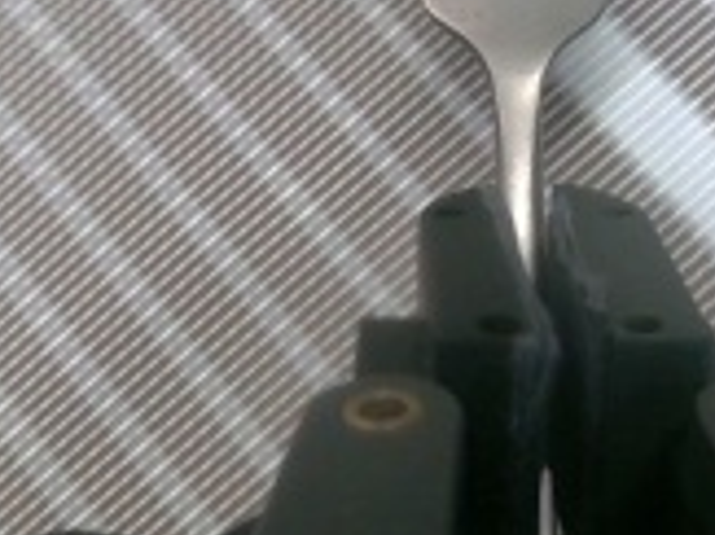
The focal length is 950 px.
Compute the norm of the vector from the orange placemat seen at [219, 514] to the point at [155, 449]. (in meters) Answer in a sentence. I don't see any orange placemat in this image.
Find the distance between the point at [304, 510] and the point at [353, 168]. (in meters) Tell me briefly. Roughly 0.074 meters in a straight line.
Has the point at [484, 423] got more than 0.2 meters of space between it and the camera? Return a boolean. False
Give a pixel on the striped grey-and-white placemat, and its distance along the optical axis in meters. [76, 247], 0.142 meters
